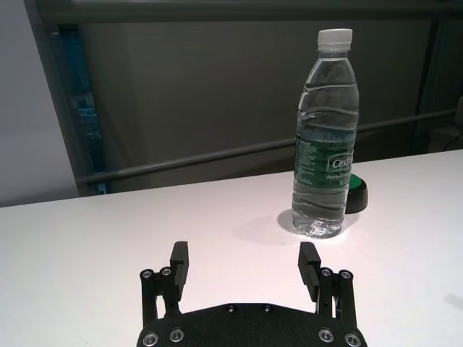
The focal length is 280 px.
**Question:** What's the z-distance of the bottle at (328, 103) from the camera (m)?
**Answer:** 0.269 meters

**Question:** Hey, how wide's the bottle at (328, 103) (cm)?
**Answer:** 5.8 centimeters

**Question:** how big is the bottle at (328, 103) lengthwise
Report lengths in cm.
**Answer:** 21.6 centimeters

